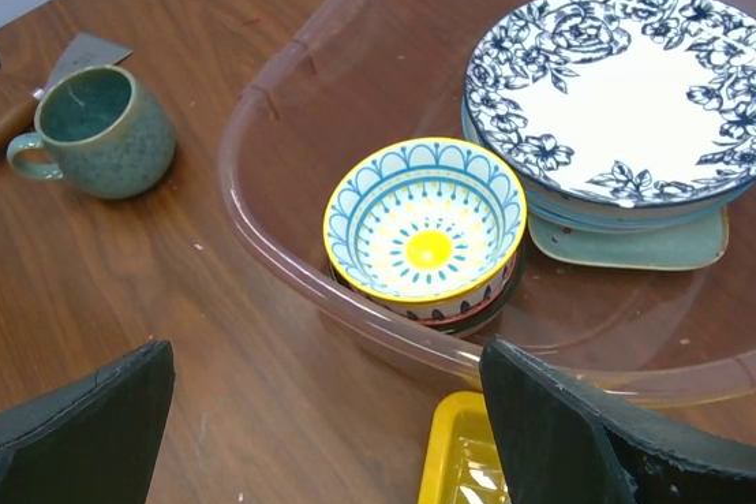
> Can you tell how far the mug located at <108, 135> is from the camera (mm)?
434 millimetres
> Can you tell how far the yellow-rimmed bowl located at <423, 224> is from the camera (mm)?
376 millimetres
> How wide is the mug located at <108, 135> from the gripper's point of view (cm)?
11.9 centimetres
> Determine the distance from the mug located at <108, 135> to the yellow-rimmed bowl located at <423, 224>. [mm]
265 millimetres
